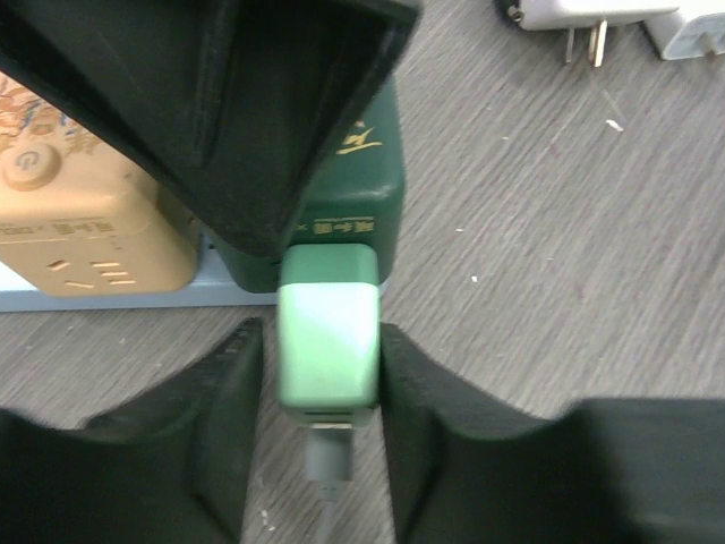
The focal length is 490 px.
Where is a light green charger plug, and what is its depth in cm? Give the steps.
Pixel: (329, 294)
Opposite edges: (328, 244), (328, 423)
Size in pixels = 423 − 244 = 179 px
Actual size ≈ 4.6 cm
Distance from the camera = focal length × actual size / size in pixels = 490 × 4.6 / 179 = 12.6 cm
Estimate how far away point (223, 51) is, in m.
0.078
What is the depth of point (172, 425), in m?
0.072
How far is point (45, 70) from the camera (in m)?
0.075
